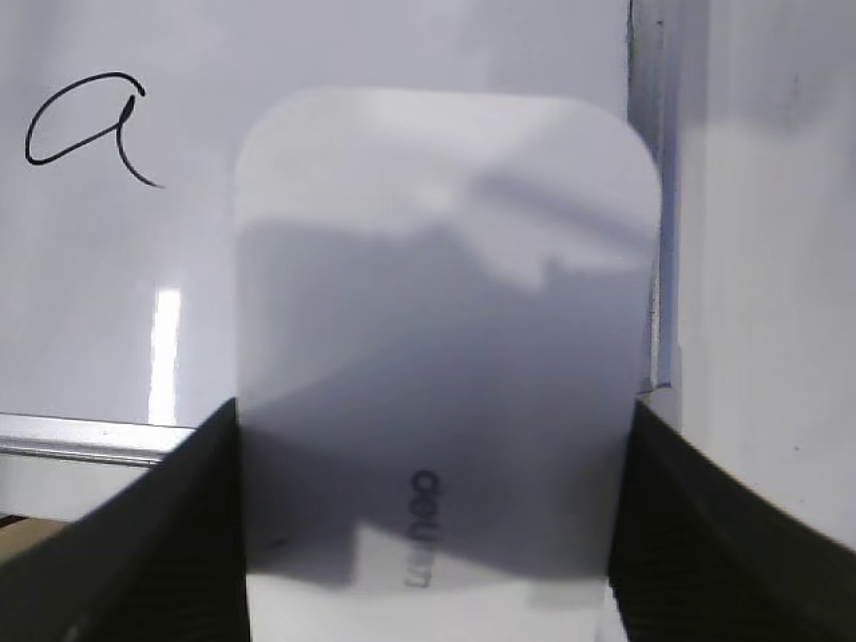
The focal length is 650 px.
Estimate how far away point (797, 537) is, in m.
0.074
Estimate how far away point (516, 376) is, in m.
0.100
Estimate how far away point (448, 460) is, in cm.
10.4
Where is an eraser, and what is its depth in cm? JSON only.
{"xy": [442, 335], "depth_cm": 9.9}
